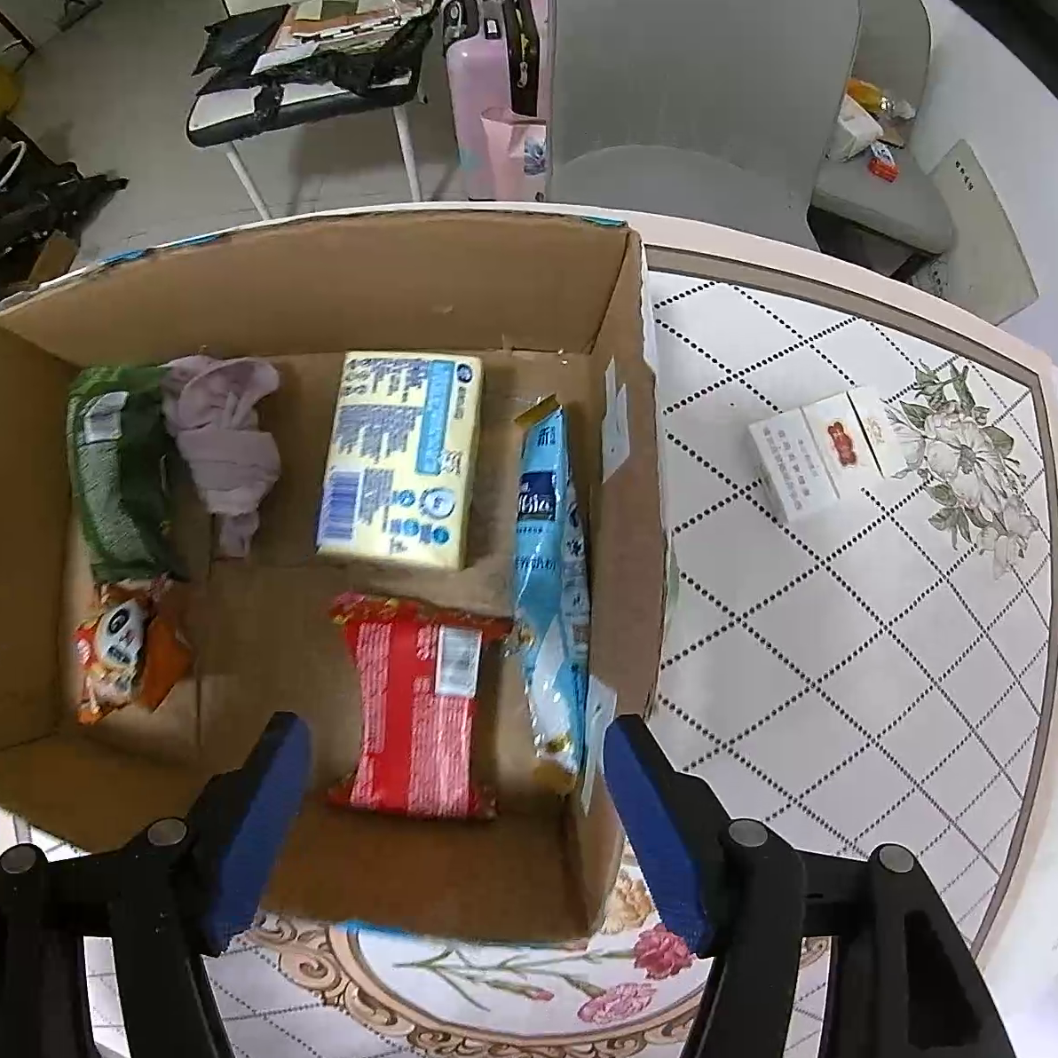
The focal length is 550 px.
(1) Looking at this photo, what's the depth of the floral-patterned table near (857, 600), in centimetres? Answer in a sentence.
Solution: Looking through the camera, the floral-patterned table near (857, 600) is about 24.7 cm away.
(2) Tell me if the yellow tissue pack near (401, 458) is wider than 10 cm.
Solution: no
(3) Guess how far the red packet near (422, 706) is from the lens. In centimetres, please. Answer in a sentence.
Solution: The camera is separated from the red packet near (422, 706) by 23.0 cm.
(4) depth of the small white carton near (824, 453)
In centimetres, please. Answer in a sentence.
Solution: In camera coordinates, the small white carton near (824, 453) has a depth of 24.5 cm.
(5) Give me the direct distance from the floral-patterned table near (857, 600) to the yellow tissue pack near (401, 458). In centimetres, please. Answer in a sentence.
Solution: A string stretched from the floral-patterned table near (857, 600) to the yellow tissue pack near (401, 458) would measure 25.8 cm.
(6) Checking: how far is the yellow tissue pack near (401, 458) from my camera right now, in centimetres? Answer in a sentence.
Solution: Looking through the camera, the yellow tissue pack near (401, 458) is about 21.9 cm away.
